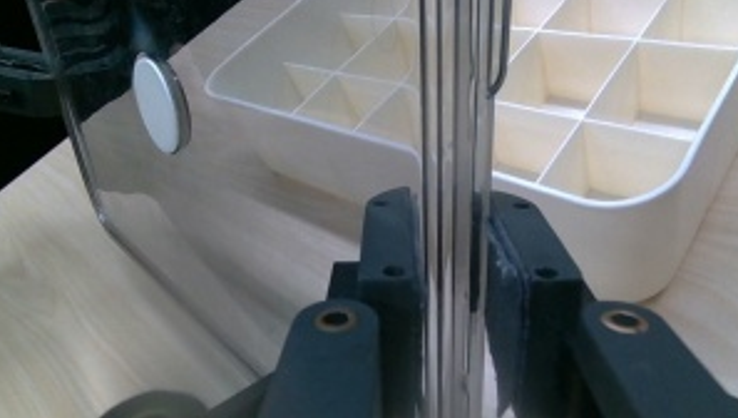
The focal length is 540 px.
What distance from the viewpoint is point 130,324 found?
1.125 ft

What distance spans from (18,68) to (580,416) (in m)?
0.336

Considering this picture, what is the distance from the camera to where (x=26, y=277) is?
0.429 m

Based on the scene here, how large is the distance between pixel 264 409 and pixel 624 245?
16.9 centimetres

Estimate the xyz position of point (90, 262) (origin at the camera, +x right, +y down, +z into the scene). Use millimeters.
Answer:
(-203, 39, 406)

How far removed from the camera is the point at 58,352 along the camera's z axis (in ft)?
1.159

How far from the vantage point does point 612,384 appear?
0.059 meters

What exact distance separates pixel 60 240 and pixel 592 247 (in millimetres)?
413

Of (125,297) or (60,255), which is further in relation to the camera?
(60,255)

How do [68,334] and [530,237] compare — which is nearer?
[530,237]

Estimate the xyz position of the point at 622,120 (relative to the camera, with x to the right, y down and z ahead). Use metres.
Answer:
(0.134, -0.047, 0.277)

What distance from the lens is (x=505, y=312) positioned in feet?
0.269

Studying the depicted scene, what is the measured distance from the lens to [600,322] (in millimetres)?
70

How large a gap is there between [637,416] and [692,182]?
161 mm

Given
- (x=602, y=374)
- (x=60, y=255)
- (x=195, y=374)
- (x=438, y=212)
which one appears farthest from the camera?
(x=60, y=255)

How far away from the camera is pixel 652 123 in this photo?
285 millimetres

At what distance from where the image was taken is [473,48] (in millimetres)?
76

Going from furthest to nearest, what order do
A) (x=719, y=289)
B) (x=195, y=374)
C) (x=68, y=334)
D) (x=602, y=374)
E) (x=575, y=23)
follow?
(x=68, y=334) → (x=575, y=23) → (x=195, y=374) → (x=719, y=289) → (x=602, y=374)

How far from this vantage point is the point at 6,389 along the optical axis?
1.144 ft

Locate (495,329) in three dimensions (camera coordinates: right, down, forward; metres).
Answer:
(0.021, 0.020, 0.087)

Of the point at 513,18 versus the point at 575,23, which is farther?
the point at 513,18

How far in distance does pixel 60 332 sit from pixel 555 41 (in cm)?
36.1
